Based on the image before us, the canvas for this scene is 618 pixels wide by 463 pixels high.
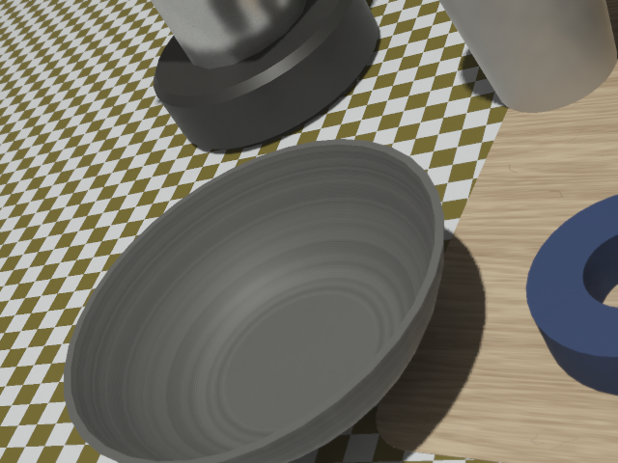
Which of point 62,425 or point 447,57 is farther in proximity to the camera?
point 447,57

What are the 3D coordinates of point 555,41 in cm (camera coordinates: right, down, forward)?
(9.3, -7.1, 39.5)

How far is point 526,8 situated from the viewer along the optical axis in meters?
0.38

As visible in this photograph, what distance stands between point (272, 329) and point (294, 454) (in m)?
0.09

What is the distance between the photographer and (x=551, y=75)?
405mm

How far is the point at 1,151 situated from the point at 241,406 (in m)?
0.33

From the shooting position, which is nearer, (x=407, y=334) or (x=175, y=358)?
(x=407, y=334)

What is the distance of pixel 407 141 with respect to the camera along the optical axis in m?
0.45

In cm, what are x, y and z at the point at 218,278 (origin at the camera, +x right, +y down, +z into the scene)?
(-3.6, 1.8, 41.4)

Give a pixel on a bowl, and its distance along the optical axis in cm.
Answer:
(261, 310), 40.7 cm

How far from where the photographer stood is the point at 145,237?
1.339 feet

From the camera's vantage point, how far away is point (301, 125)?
49.9 centimetres

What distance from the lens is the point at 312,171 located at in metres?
0.40

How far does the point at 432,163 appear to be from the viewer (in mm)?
431

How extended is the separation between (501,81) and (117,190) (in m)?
0.22

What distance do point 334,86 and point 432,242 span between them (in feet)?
0.55

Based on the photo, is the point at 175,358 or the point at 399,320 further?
the point at 175,358

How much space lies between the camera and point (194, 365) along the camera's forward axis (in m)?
0.40
